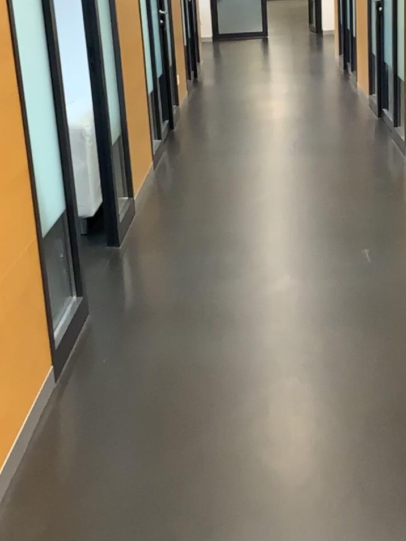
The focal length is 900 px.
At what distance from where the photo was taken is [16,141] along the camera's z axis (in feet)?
9.92

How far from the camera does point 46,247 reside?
3.65 metres

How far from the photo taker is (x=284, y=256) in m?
4.49

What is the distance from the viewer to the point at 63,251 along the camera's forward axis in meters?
3.87

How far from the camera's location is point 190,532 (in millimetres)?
2498

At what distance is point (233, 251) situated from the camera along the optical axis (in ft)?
15.1

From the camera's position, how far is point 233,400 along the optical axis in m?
3.17

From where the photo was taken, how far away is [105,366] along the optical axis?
3484mm

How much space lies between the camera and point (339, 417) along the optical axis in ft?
9.83
